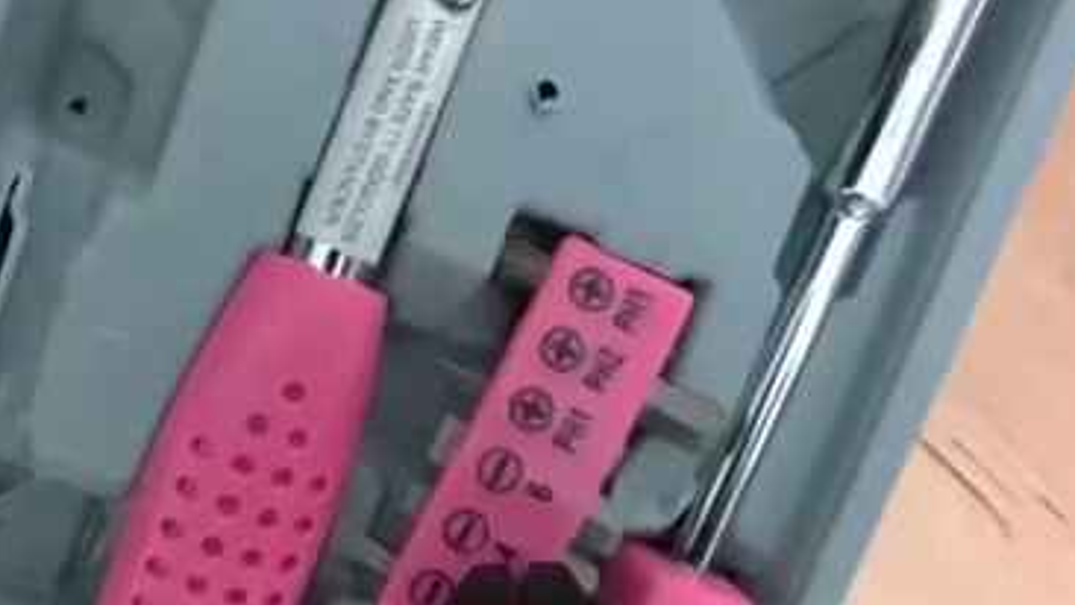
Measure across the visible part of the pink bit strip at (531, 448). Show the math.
True size ~ 1.6 cm
Edges: (473, 417), (601, 485)
Size in pixels = sqrt((601 - 473)**2 + (485 - 417)**2) = 145 px
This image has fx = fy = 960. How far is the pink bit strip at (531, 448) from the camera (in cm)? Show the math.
Distance from the camera = focal length * true size / size in pixels = 960 * 1.6 / 145 = 10.6 cm
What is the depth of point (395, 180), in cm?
10.3
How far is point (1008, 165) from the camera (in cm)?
11.1
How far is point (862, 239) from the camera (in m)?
0.114
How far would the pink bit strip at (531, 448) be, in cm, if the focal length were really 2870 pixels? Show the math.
Distance from the camera = focal length * true size / size in pixels = 2870 * 1.6 / 145 = 31.7 cm
